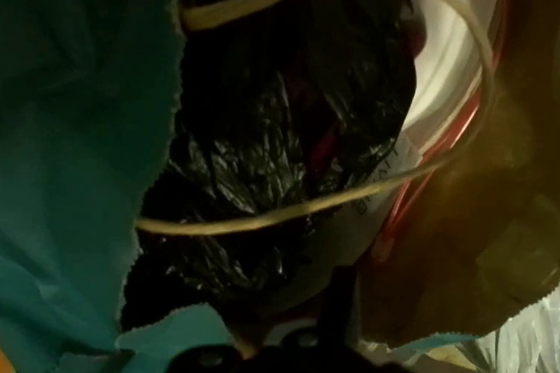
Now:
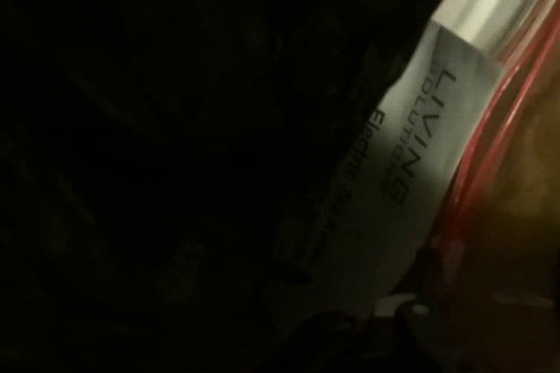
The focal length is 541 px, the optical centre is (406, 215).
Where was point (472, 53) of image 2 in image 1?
[406, 148]
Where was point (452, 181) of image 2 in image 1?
[391, 209]
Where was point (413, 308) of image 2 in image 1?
on the gripper
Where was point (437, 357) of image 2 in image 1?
on the gripper
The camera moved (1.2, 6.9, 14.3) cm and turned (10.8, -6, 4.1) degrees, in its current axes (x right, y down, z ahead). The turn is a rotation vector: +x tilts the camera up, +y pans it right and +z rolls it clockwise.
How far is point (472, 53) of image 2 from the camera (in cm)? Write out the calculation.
Match in image 1: (406, 148)
Lens distortion: small
Without the rotation = (406, 148) rotated by (-10.8, 6, -4.1) degrees = (462, 248)
Parallax in y = 248 - 53 = 195 px
Pixels from centre = 248 - 215 = 33 px
Depth = (focal length * move down - pixels from centre * move ahead) / parallax = (541 * 6.9 - 33 * 14.3) / 195 = (3732.9 - 471.9) / 195 = 3261 / 195 = 16.7 cm
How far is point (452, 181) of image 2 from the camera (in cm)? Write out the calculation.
Match in image 1: (391, 209)
Lens distortion: small
Without the rotation = (391, 209) rotated by (-10.8, 6, -4.1) degrees = (451, 311)
Parallax in y = 311 - 181 = 130 px
Pixels from centre = 311 - 215 = 96 px
Depth = (focal length * move down - pixels from centre * move ahead) / parallax = (541 * 6.9 - 96 * 14.3) / 130 = (3732.9 - 1372.8) / 130 = 2360.1 / 130 = 18.2 cm
